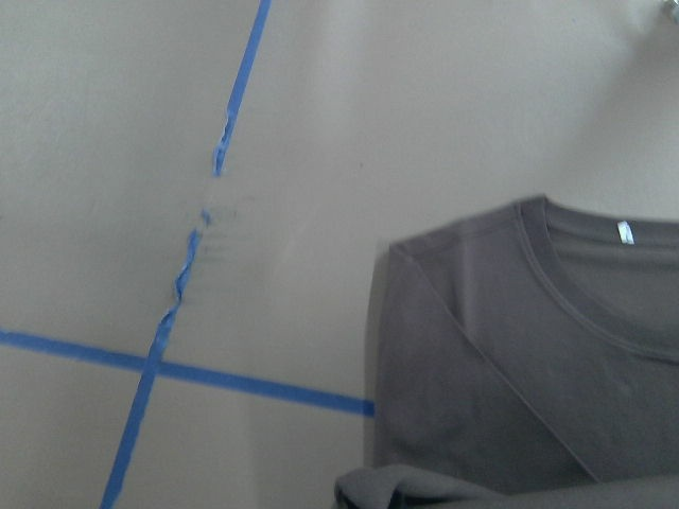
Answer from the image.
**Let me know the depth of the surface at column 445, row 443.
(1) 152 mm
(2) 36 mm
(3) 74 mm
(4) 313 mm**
4

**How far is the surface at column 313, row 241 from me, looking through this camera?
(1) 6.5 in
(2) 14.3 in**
2

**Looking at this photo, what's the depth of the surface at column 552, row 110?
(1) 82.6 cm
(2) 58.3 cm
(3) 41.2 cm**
3

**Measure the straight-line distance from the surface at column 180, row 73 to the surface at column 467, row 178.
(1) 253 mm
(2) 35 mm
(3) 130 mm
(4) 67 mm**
1

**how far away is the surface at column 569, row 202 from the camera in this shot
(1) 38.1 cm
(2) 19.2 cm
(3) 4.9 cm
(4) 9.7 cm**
1

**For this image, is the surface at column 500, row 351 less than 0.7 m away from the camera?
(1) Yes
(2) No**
1

